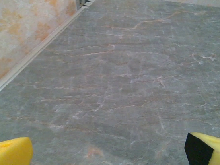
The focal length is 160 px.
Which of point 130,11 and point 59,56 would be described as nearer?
point 59,56

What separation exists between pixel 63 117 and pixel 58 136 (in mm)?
25

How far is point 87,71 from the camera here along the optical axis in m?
0.256

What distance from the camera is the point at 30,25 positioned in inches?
13.93

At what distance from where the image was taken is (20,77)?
251 millimetres

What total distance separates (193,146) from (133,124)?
0.111 meters

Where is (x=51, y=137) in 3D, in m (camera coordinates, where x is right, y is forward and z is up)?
(-0.070, 0.185, -0.066)

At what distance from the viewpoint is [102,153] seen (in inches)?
6.77

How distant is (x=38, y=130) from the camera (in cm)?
19.1

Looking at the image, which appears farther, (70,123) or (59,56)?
(59,56)

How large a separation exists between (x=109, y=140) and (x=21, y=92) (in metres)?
0.150

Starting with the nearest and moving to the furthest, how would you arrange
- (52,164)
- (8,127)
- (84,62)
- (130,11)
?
(52,164), (8,127), (84,62), (130,11)

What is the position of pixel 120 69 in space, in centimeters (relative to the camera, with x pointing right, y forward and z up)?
(1.7, 25.8, 2.2)

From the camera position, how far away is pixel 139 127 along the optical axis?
19.2cm

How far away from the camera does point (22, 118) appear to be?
0.201 metres

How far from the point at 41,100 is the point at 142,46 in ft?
0.656

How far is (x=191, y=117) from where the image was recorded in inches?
7.86
